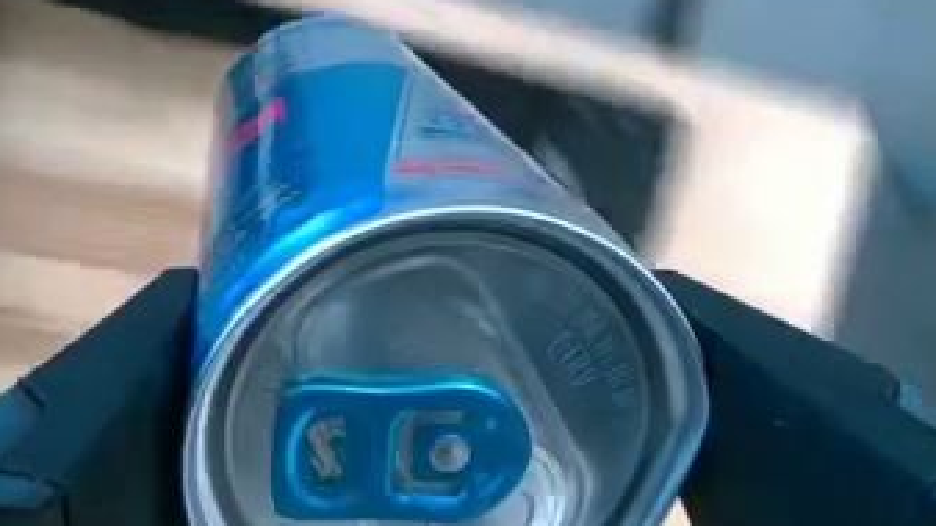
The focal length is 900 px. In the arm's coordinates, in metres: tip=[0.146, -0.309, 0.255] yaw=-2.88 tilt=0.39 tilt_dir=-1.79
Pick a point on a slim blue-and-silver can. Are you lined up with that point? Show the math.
Slim blue-and-silver can: at (447, 419)
Where the gripper would land: (451, 307)
Error right in the picture ≈ -0.009 m
Error up in the picture ≈ -0.005 m
Picture right, in the arm's axes = (cos(yaw), sin(yaw)) = (cos(-2.88), sin(-2.88)) = (-0.966, -0.259)
Picture up, in the arm's axes = (-sin(yaw), cos(yaw)) = (0.259, -0.966)
Move = error right × picture right + error up × picture up = -0.009 × (-0.966, -0.259) + (-0.005) × (0.259, -0.966) = (0.007, 0.007) m
Goal = tip + move = (0.146, -0.309) + (0.007, 0.007) = (0.153, -0.302) m
Distance to move = √(0.007² + 0.007²) = 0.010 m
Lined up (within 0.02 m)? 0.010 < 0.02, so yes
